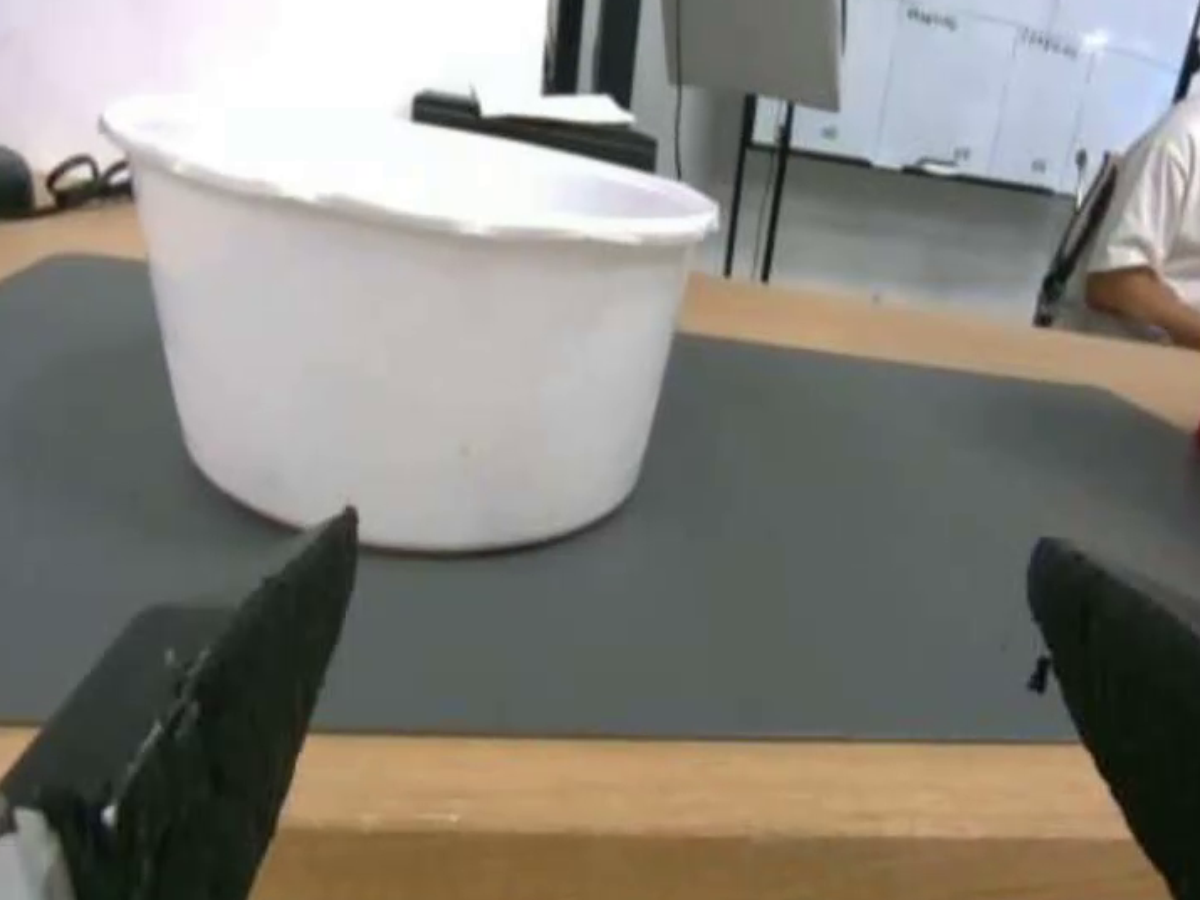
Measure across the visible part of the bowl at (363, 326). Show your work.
True span ≈ 18.4 cm
Opposite edges: (152, 280), (660, 392)
Span in the image = √((660 − 152)² + (392 − 280)²) = 520 px
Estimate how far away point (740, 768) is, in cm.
25.1
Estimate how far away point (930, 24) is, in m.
2.679
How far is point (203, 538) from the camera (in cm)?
28.5
